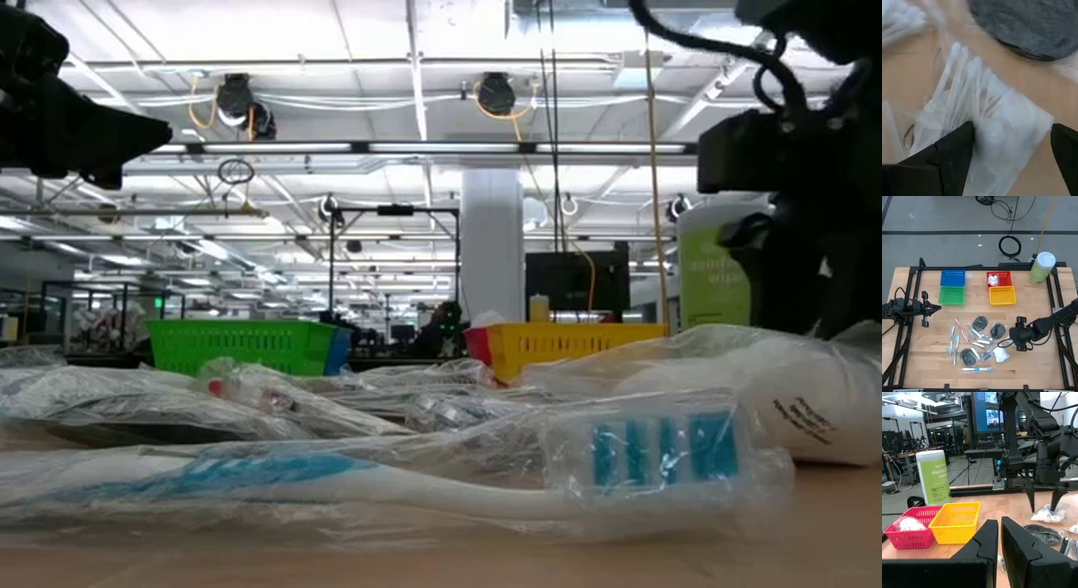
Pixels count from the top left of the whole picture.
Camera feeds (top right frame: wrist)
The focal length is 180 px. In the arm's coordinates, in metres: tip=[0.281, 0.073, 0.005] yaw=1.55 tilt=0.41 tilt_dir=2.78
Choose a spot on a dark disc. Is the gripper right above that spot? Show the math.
Dark disc: pixel (1037, 22)
Where the gripper would land: (1010, 128)
Gap right in the image ≈ 0.021 m
Gap up in the image ≈ 0.071 m
Image right, in the arm's axes = (cos(yaw), sin(yaw)) = (cos(1.55), sin(1.55)) = (0.021, 1.000)
Image up, in the arm's axes = (-sin(yaw), cos(yaw)) = (-1.000, 0.021)
Move = gap right × image right + gap up × image up = 0.021 × (0.021, 1.000) + 0.071 × (-1.000, 0.021) = (-0.071, 0.022) m
Target = tip + move = (0.281, 0.073) + (-0.071, 0.022) = (0.210, 0.095) m
Distance to move = √((-0.071)² + 0.022²) = 0.074 m
Lined up (within 0.02 m)? 0.074 ≥ 0.02, so no
